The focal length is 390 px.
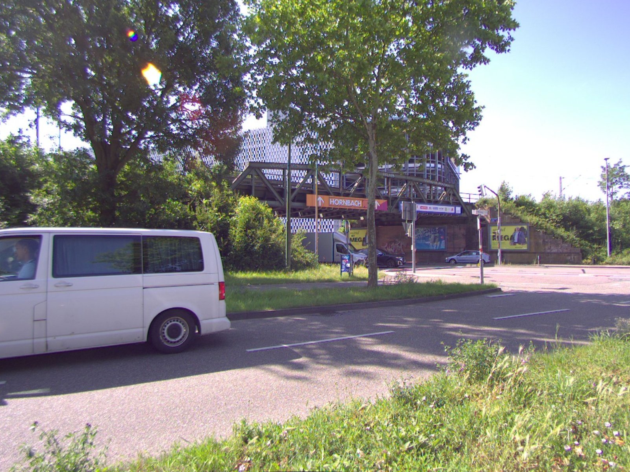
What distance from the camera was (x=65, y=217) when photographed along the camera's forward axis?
17.2 meters

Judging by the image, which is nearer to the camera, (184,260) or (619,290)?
(184,260)

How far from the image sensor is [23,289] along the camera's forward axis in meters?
4.92

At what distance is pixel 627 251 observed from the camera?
3932cm

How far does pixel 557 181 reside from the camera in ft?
236

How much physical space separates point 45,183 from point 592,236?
48.3 metres

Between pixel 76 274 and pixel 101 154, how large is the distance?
51.0ft

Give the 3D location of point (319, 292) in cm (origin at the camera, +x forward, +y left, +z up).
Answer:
(1218, -15, -171)

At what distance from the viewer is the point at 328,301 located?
34.7ft

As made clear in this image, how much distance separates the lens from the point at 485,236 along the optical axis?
4315 centimetres

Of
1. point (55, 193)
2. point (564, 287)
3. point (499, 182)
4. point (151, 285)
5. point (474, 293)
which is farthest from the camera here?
point (499, 182)

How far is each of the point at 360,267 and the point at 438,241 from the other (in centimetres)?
2492

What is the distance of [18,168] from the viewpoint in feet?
65.5

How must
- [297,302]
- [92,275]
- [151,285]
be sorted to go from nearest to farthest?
1. [92,275]
2. [151,285]
3. [297,302]

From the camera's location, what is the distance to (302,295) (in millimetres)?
10902

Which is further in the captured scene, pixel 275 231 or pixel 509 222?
pixel 509 222

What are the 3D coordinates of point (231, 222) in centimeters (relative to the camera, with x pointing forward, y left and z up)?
(2278, 492, 79)

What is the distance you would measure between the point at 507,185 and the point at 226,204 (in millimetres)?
36119

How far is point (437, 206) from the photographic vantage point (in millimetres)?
41961

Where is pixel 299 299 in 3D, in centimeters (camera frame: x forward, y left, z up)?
(1064, 42, -167)

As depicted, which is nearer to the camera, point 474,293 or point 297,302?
point 297,302

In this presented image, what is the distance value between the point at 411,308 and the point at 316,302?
2.48 meters

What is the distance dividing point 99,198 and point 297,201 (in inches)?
710
